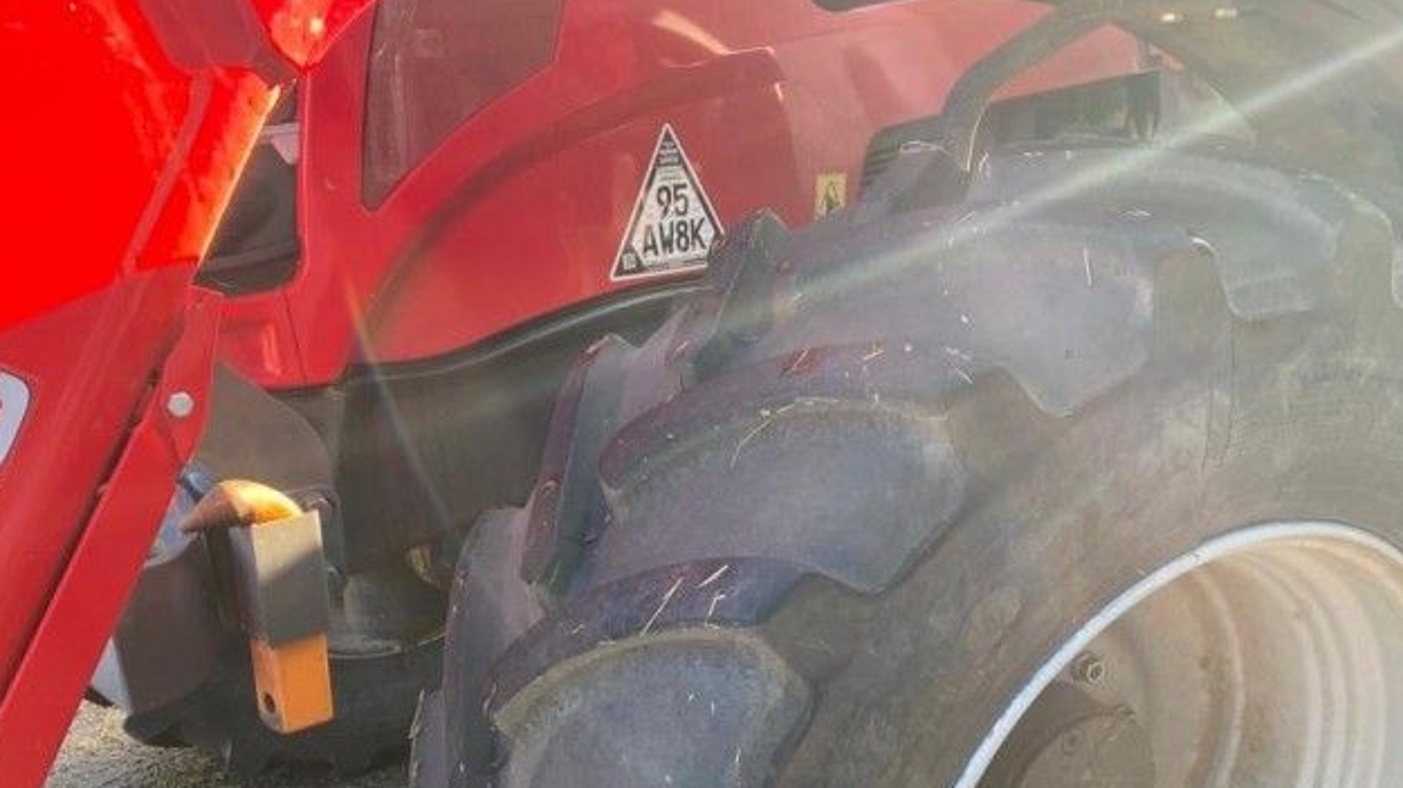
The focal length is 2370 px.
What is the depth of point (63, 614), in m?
1.68
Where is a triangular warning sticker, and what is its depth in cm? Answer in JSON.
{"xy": [667, 216], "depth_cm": 247.1}
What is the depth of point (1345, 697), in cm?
210.7
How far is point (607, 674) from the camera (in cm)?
174.0
